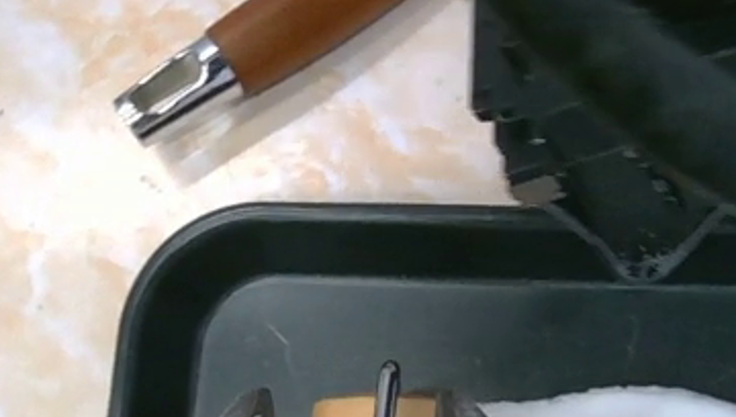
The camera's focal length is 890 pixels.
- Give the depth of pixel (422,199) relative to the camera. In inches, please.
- It's 11 inches away.
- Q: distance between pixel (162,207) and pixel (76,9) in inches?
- Straight line: 3 inches.
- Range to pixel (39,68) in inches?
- About 12 inches.
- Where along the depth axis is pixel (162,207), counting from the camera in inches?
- That's 11 inches.
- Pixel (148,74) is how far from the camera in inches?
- Maybe 12 inches.
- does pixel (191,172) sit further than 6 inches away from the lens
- Yep.
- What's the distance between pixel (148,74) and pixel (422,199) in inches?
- It's about 4 inches.
